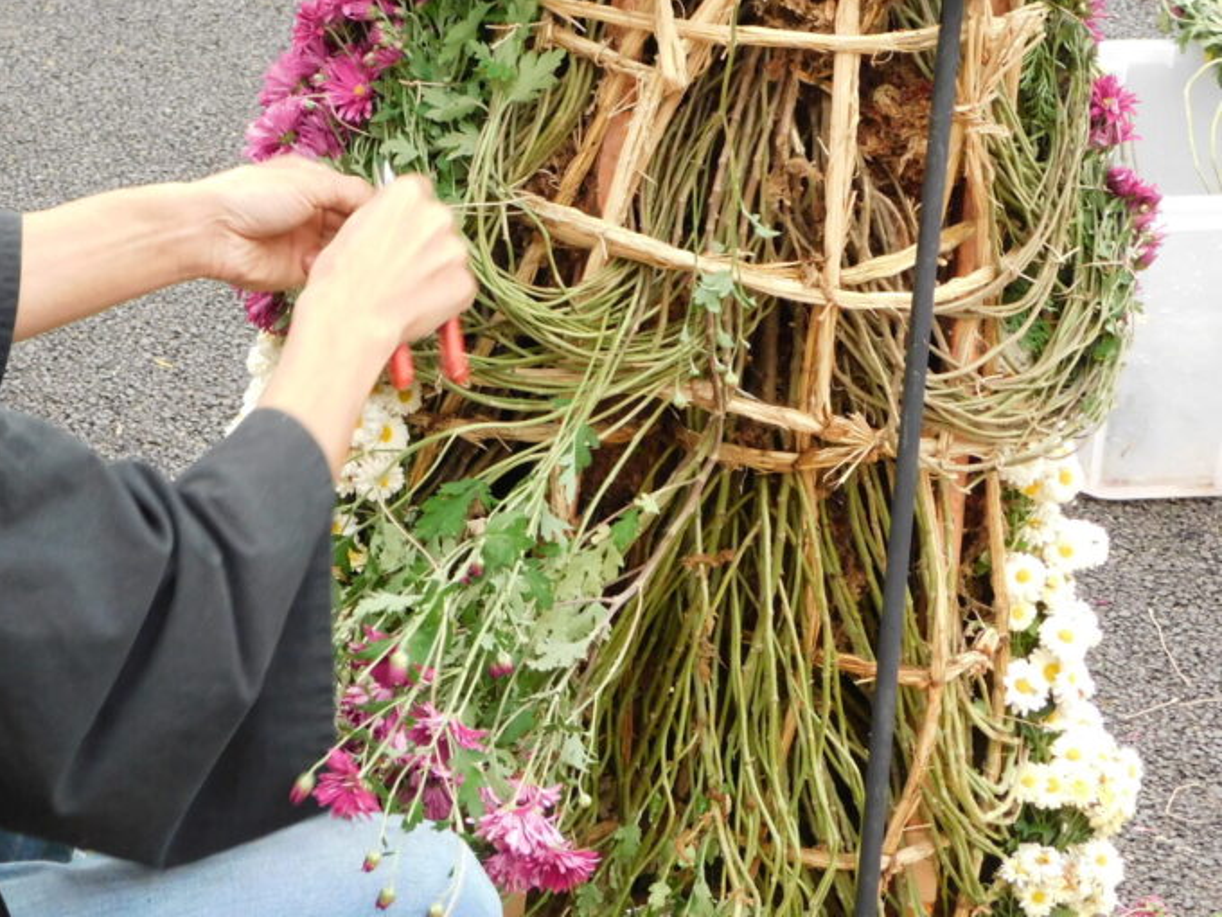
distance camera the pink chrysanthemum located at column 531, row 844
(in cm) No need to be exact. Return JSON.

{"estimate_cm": 188}

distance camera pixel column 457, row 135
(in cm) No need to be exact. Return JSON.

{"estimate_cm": 200}

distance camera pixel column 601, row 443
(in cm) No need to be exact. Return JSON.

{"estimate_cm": 205}

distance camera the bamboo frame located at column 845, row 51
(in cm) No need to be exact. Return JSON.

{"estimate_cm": 192}

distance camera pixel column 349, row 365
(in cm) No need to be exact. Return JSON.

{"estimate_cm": 183}

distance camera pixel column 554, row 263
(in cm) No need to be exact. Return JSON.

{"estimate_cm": 201}

